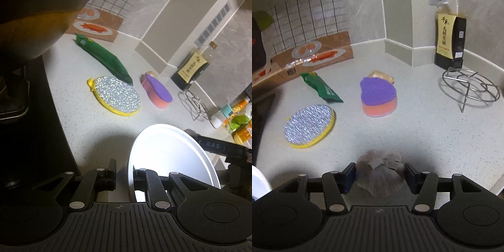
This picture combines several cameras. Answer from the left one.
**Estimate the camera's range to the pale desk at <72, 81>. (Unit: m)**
0.266 meters.

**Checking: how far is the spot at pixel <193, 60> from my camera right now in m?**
0.524 meters.

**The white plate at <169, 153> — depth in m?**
0.189 meters.

